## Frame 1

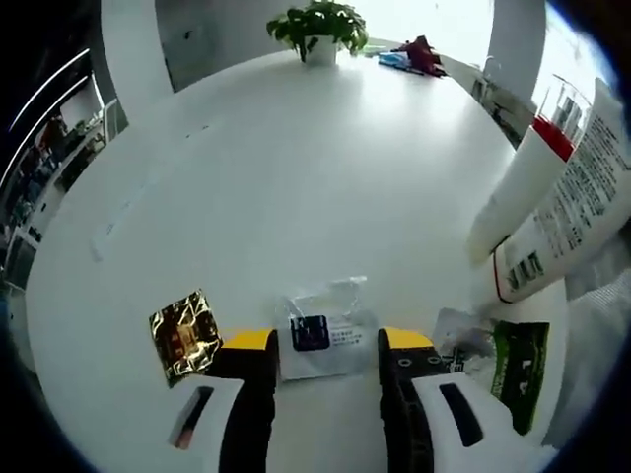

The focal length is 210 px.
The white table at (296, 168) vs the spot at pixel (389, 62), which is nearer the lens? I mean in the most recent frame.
white table at (296, 168)

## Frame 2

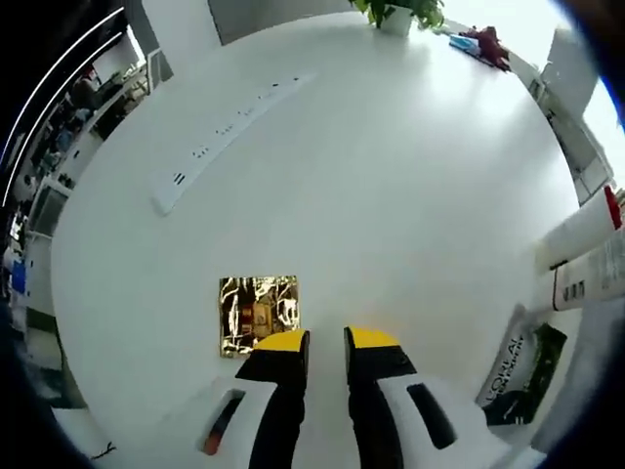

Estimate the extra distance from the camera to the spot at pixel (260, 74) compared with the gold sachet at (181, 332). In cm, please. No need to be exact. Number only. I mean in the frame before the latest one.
40

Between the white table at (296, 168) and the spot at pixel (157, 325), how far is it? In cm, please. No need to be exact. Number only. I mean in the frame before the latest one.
20

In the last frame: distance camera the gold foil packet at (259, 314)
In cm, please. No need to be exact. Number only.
14

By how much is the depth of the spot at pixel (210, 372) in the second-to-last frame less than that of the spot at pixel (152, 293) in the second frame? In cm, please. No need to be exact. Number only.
9

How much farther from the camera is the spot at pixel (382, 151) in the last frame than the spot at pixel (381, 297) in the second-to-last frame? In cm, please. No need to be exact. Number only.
5

